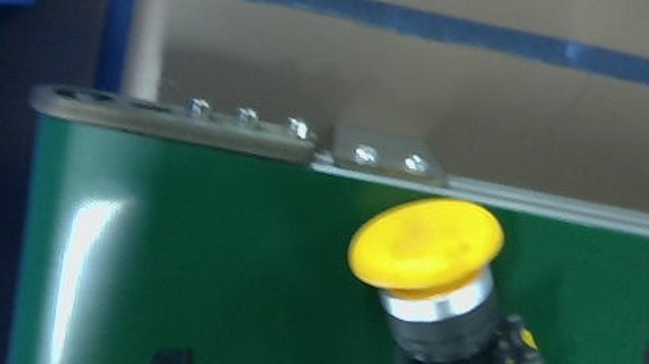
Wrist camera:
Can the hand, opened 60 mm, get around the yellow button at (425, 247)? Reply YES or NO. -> YES
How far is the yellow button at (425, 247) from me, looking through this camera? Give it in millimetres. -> 201 mm
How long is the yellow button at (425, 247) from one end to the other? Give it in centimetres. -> 4.3 cm
